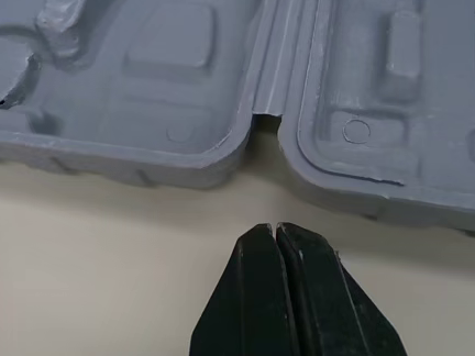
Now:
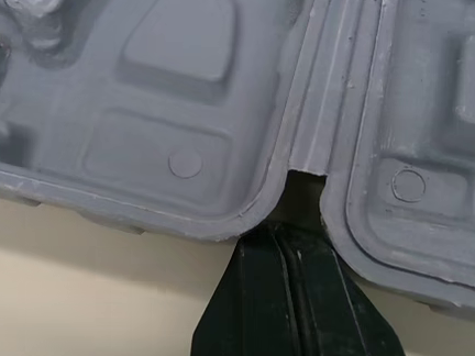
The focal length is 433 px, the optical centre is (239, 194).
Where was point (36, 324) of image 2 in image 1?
hidden
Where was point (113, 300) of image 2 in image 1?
hidden
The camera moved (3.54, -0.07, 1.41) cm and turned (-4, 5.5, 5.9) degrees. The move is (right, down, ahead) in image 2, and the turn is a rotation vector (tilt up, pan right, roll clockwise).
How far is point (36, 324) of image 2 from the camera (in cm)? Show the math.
In image 1: hidden, so can't triangulate
Depth ≈ 9.7 cm
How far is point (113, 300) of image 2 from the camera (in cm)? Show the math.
In image 1: hidden, so can't triangulate
Depth ≈ 9.7 cm
